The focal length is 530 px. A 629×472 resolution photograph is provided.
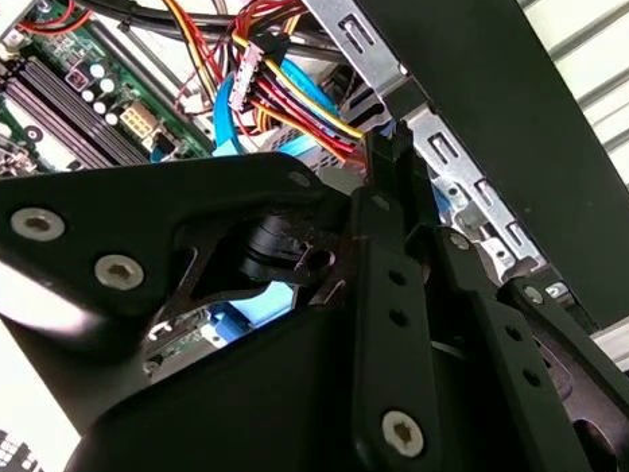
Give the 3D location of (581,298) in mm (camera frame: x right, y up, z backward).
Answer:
(103, -24, -199)

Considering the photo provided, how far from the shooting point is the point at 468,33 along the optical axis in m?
0.148

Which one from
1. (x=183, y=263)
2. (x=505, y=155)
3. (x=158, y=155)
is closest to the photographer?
(x=183, y=263)

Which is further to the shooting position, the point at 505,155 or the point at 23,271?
the point at 505,155

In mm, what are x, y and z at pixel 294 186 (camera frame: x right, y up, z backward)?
(-4, 10, -113)

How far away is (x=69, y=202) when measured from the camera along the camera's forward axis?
80mm

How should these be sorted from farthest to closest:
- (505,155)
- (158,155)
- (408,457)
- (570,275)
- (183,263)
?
(158,155)
(570,275)
(505,155)
(183,263)
(408,457)

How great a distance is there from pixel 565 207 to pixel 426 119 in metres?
0.058

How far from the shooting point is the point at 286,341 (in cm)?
8.1

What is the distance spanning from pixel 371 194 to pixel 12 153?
0.316 m

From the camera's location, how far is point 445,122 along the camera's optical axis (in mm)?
168

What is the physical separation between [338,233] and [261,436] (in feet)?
0.191

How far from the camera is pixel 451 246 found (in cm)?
12.1

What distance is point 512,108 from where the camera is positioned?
16.0cm

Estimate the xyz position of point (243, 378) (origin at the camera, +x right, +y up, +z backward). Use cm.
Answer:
(-0.9, -1.9, -7.2)

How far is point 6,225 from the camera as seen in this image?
72mm

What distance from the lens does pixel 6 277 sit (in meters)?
0.069

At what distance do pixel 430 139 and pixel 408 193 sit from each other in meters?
0.041

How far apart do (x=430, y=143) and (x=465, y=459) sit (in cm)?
11.7

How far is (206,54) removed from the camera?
254 millimetres

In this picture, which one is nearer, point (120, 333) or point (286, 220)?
point (120, 333)

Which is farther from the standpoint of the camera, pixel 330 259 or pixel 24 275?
pixel 330 259

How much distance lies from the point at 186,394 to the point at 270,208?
0.158 feet
